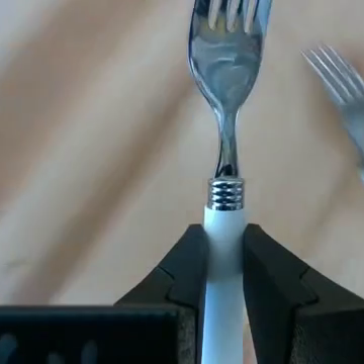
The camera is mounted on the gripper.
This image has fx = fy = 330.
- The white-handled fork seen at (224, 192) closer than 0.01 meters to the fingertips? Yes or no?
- No.
